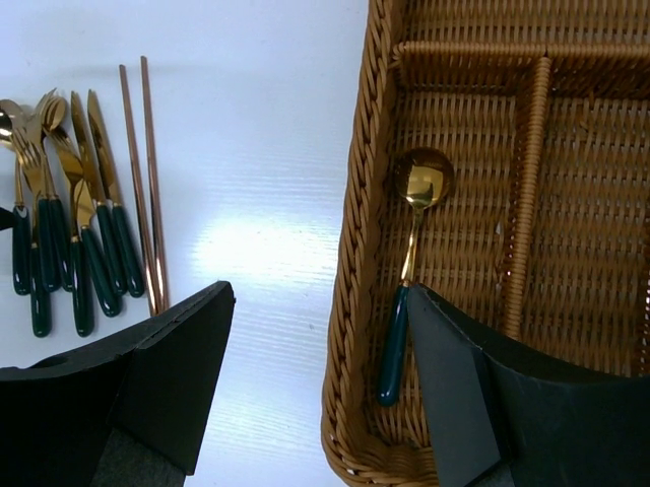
What's farther from the viewpoint: the point at (506, 134) or the point at (224, 66)?
Options: the point at (506, 134) | the point at (224, 66)
the point at (224, 66)
Which of the point at (537, 308) and the point at (187, 292) is at the front, depth-wise?
Options: the point at (187, 292) | the point at (537, 308)
the point at (537, 308)
how far away is the point at (610, 186) from the camera in this shot
Options: 579 millimeters | 265 millimeters
265 millimeters
Work out how far the point at (296, 213) is from the camera's viewpoint.
Options: 315 millimeters | 549 millimeters
315 millimeters
distance camera the point at (192, 192)
Options: 153 millimeters | 335 millimeters
335 millimeters
